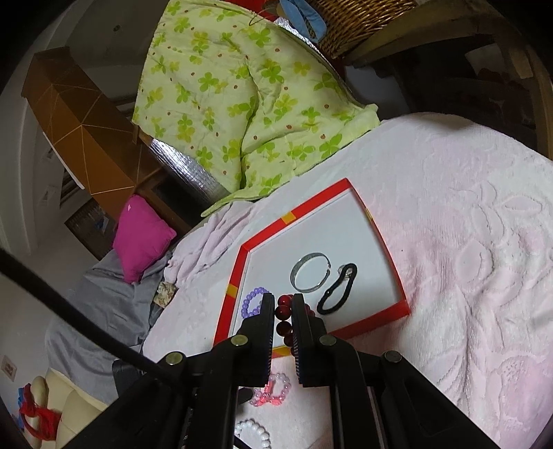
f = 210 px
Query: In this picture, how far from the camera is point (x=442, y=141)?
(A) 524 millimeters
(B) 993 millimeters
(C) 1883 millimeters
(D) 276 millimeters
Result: (D) 276 millimeters
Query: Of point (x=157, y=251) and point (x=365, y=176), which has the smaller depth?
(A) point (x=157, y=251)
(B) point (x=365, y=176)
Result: (B) point (x=365, y=176)
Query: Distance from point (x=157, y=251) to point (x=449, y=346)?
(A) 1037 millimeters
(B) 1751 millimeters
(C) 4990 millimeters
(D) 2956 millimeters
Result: (A) 1037 millimeters
